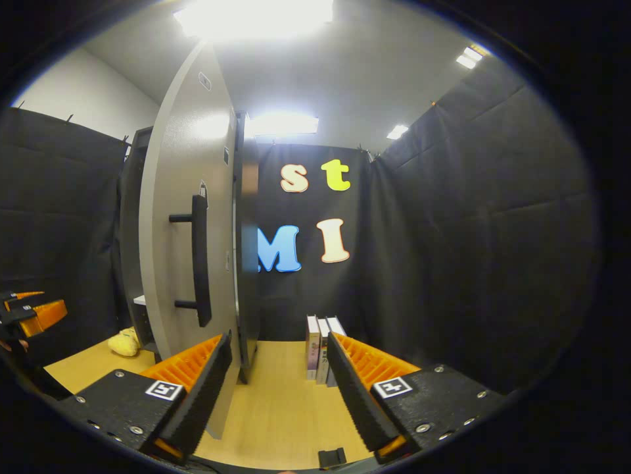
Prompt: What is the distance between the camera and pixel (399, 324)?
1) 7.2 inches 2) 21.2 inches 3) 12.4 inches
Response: 3

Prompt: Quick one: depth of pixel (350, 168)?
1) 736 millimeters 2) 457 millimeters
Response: 2

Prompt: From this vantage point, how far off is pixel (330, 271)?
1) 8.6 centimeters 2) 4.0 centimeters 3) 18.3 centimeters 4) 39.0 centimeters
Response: 4

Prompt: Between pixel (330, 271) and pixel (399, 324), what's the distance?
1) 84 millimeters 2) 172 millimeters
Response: 2

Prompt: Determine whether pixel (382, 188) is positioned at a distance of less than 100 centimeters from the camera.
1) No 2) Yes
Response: 2

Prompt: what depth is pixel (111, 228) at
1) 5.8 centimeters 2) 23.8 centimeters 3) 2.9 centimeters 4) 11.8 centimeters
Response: 2

